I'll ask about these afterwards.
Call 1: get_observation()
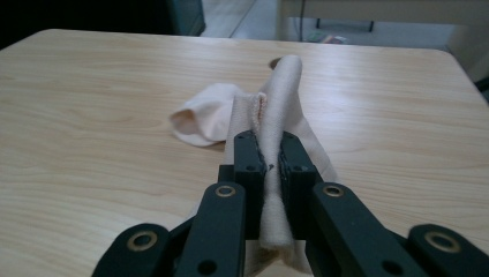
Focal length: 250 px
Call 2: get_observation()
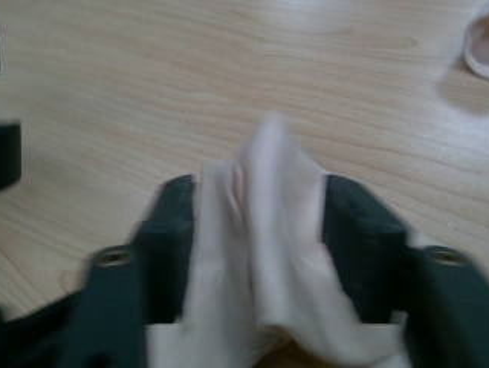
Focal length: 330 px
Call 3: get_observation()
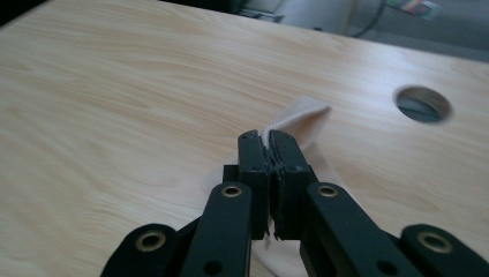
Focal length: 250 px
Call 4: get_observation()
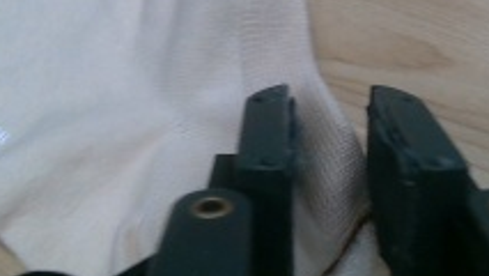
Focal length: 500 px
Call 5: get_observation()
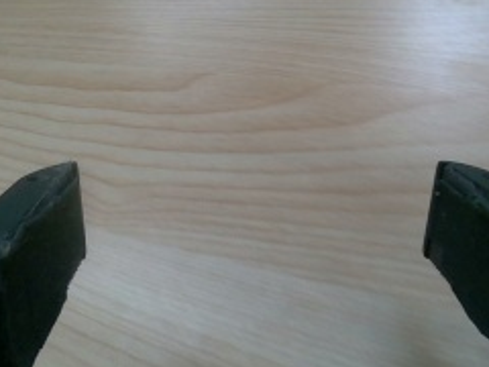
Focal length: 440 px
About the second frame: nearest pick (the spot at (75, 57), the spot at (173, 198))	the spot at (173, 198)
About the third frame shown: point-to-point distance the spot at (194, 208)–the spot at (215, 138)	6.6 cm
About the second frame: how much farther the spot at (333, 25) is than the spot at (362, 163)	7.4 cm
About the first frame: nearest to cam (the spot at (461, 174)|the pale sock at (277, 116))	the pale sock at (277, 116)
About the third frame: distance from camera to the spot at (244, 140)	9.5 cm
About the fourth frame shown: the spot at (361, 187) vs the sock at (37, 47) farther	the sock at (37, 47)
